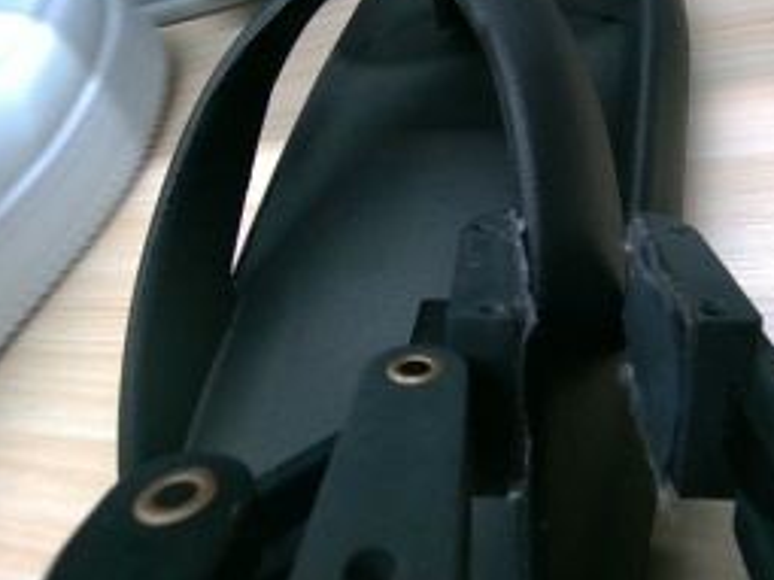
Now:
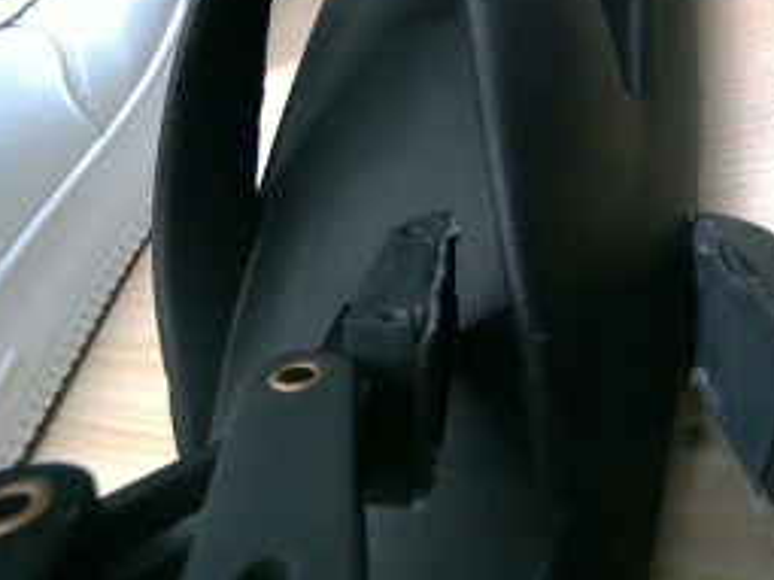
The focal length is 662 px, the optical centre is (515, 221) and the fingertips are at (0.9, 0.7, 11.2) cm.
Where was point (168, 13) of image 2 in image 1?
[78, 88]
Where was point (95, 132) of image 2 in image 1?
out of view
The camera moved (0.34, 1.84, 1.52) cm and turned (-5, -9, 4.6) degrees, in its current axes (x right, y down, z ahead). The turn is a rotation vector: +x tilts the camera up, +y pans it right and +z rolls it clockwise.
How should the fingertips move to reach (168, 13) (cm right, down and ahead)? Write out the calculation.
Same point in image 1: (78, 88)
Lens distortion: small
With the camera's turn undone = (78, 88) rotated by (5, 9, -4.6) degrees = (197, 70)
Parallax in y = 70 - 13 = 57 px
Pixels from centre = 70 - 221 = -151 px
Depth = (focal length * move down - pixels from centre * move ahead) / parallax = (662 * 1.84 - (-151) * 1.52) / 57 = (1218.08 - (-229.52)) / 57 = 1447.6 / 57 = 25.4 cm
Right of the camera = (x - centre x) * depth / focal length = (168 - 515) * 25.4 / 662 = -13.3 cm
Down from the camera = (y - centre y) * depth / focal length = (13 - 221) * 25.4 / 662 = -8.0 cm
From the fingertips = (right, down, depth) - fingertips = (-13.3, -8.0, 25.4) - (0.9, 0.7, 11.2) = (-14.2, -8.7, 14.2) cm
Between the fingers? no
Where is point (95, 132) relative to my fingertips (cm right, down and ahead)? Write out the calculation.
Same point in image 1: out of view, so can't triangulate
Depth by eye ≈ 22.1 cm
Right of the camera = (x - centre x) * depth / focal length = (95 - 515) * 22.1 / 662 = -14.0 cm
Down from the camera = (y - centre y) * depth / focal length = (132 - 221) * 22.1 / 662 = -3.0 cm
From the fingertips = (right, down, depth) - fingertips = (-14.0, -3.0, 22.1) - (0.9, 0.7, 11.2) = (-14.9, -3.7, 10.9) cm
Between the fingers? no
